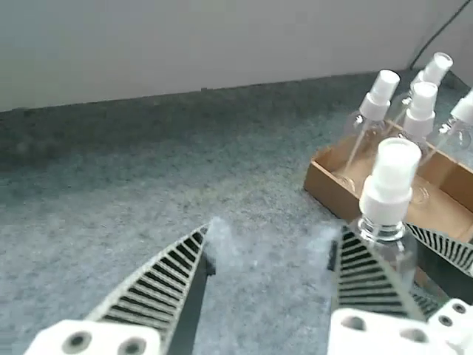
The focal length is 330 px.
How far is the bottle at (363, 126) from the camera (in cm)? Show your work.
Physical span ≈ 3.7 cm
Edges: (347, 120), (382, 135)
Span in pixels = √((382 − 347)² + (135 − 120)²) = 38 px
Depth = focal length × physical span / span in pixels = 330 × 3.7 / 38 = 32.1 cm
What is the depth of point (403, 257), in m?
0.17
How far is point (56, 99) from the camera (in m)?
0.43
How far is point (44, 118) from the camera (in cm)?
41.7
